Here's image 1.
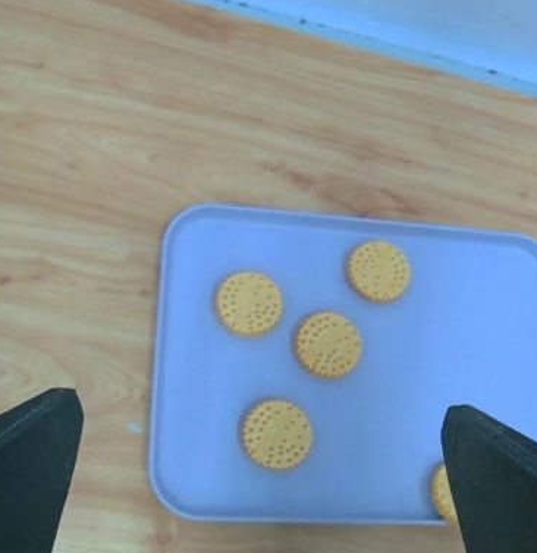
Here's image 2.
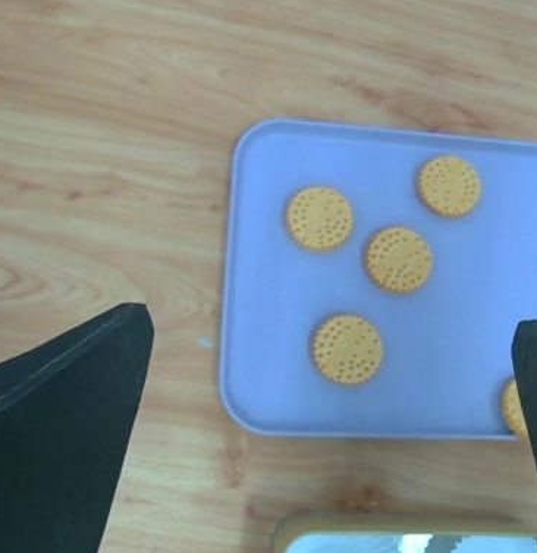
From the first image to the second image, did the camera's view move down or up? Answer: Down
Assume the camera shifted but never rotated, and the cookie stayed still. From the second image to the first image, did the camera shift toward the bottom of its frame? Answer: No
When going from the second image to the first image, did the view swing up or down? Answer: Up
